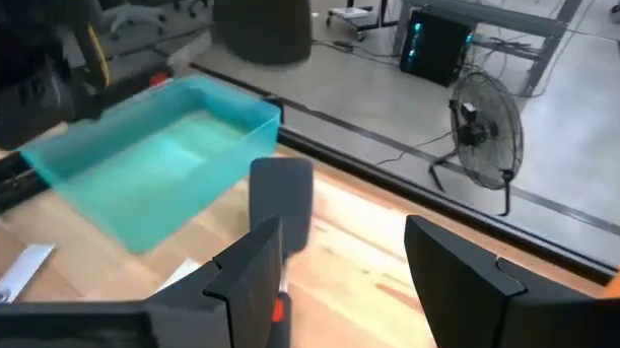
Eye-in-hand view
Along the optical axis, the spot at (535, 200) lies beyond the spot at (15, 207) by 128.3 cm.
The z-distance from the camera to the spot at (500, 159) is 136.7 cm.
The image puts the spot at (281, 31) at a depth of 30.0 cm.
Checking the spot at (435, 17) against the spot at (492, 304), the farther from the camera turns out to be the spot at (435, 17).
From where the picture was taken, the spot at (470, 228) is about 40.3 cm away.
